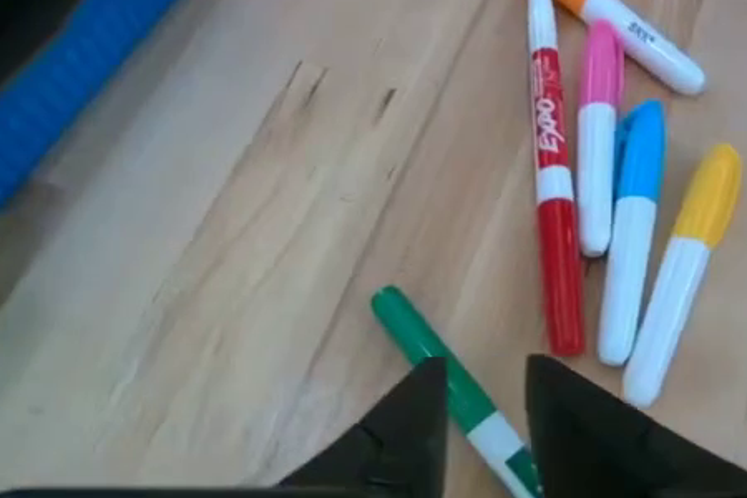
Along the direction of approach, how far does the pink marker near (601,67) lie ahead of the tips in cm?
About 9.7 centimetres
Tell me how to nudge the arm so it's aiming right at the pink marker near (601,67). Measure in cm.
Right by 4.3 centimetres and up by 6.4 centimetres
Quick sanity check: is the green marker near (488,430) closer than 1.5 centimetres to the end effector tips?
No
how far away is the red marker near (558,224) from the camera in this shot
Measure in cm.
About 16.0 centimetres
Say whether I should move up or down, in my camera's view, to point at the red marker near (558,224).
Up
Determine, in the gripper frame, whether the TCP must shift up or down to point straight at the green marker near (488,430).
Down
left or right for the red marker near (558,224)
Right
